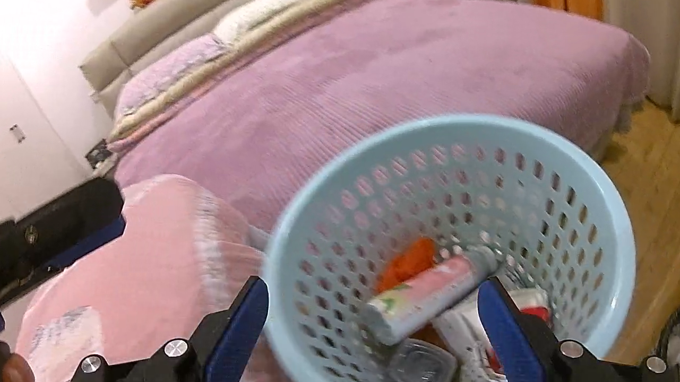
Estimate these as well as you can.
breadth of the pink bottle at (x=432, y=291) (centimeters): 4.5
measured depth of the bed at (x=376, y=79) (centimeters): 78.8
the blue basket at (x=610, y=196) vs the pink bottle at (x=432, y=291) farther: pink bottle
